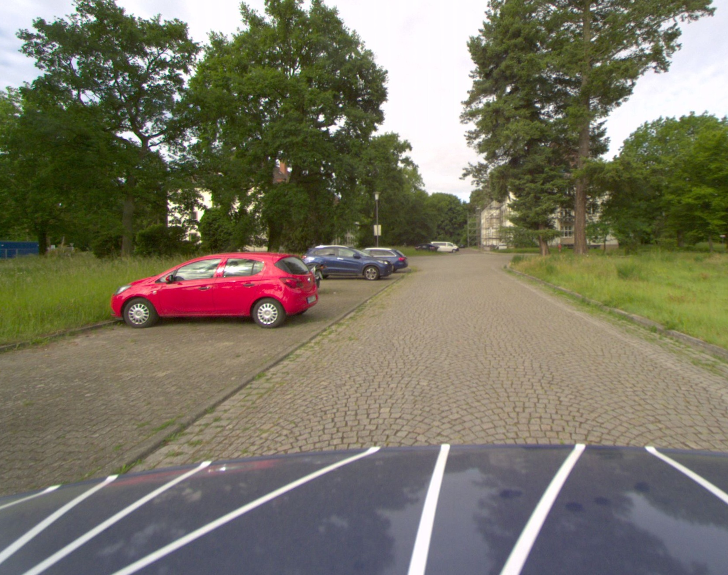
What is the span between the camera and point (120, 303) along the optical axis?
29.2ft

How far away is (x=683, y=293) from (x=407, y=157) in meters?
68.2

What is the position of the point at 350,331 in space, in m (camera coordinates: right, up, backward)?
(-0.19, -0.88, -8.57)

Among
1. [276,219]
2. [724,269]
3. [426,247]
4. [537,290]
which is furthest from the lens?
[426,247]

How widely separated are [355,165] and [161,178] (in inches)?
595

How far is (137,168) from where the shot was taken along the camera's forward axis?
2739cm

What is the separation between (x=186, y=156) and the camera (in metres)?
29.6

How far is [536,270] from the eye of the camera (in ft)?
60.3

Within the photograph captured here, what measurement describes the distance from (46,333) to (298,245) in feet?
167

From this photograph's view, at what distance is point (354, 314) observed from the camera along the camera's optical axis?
1044 centimetres

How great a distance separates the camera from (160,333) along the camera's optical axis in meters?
9.14

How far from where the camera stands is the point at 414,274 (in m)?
23.1

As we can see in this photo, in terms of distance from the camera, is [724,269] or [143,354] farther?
[724,269]

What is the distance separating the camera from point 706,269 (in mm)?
15372

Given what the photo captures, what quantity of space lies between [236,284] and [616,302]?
824 cm

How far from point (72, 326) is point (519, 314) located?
8887 millimetres

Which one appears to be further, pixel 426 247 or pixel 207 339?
pixel 426 247

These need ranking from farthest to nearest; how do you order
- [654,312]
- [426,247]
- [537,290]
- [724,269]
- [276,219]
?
1. [426,247]
2. [276,219]
3. [724,269]
4. [537,290]
5. [654,312]

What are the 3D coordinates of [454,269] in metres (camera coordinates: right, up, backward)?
(5.98, 1.11, -25.07)

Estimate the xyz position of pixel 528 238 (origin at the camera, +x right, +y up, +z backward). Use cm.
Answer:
(2459, 715, -5538)

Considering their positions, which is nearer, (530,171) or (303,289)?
(303,289)

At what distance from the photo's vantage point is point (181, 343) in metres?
8.10

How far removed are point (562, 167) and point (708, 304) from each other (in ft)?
70.8
